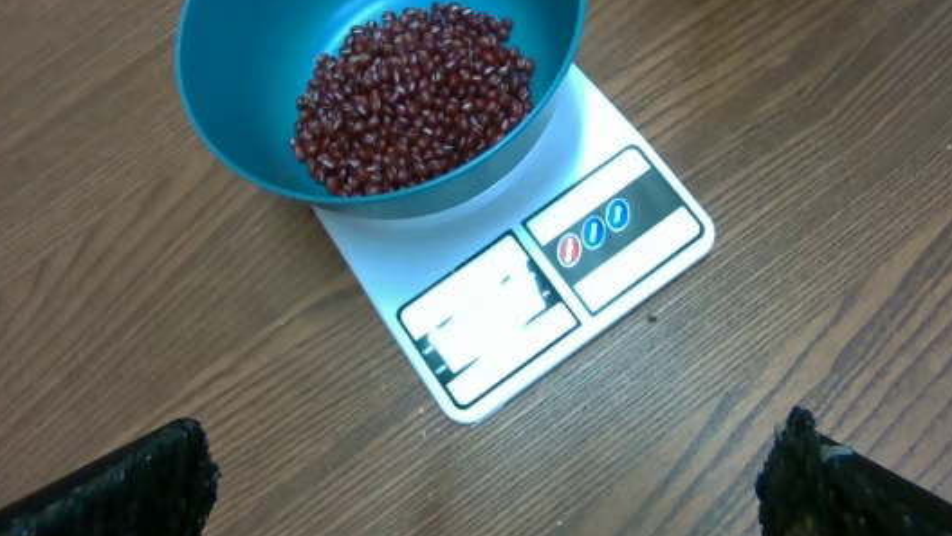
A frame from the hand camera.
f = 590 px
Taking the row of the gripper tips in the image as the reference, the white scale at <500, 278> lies above it.
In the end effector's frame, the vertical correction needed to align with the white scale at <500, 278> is 6.2 cm down.
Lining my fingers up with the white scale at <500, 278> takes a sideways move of 0.1 cm right.
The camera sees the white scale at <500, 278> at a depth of 27.5 cm.
